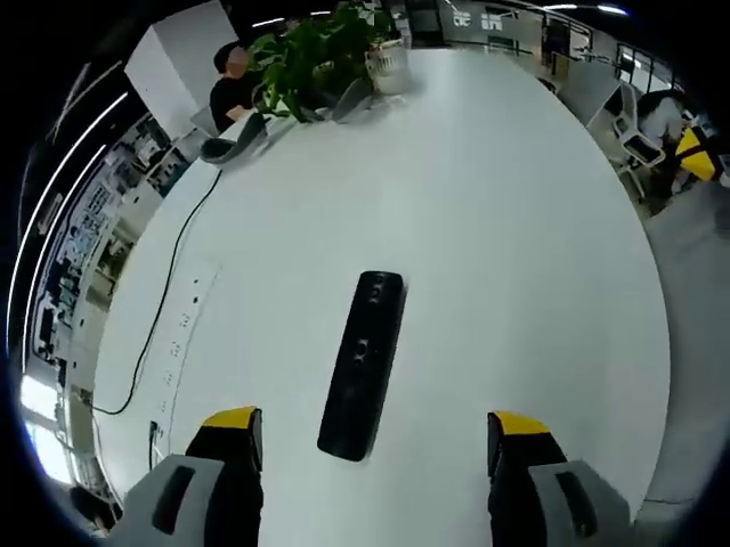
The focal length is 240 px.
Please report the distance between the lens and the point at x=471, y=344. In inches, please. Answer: Somewhere near 6.7 inches.
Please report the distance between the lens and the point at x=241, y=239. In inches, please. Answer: Somewhere near 11.1 inches.
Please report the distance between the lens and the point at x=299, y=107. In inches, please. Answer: Somewhere near 14.5 inches.
